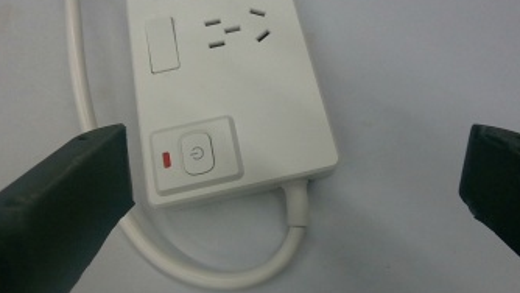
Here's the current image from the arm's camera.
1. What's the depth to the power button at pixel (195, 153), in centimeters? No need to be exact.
15 centimeters
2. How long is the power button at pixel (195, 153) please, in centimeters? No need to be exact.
2 centimeters
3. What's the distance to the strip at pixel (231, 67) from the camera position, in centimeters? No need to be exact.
16 centimeters
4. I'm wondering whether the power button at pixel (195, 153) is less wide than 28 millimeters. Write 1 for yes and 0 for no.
1
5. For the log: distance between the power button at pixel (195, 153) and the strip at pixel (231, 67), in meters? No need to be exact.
0.04 meters
